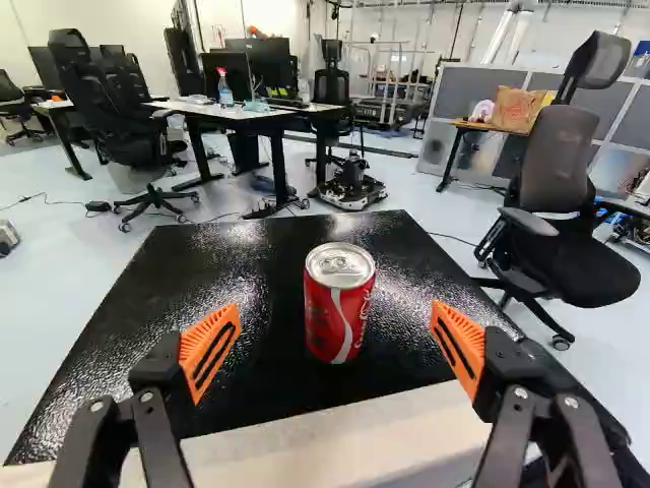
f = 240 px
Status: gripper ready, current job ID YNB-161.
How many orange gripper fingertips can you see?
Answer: There are two orange gripper fingertips.
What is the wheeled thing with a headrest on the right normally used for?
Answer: It is an office chair, normally used for sitting at a desk.
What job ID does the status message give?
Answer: The current job ID is YNB-161.
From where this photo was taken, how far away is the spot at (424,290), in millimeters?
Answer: 314 mm
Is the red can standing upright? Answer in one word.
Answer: Yes
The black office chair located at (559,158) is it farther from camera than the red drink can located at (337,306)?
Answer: yes
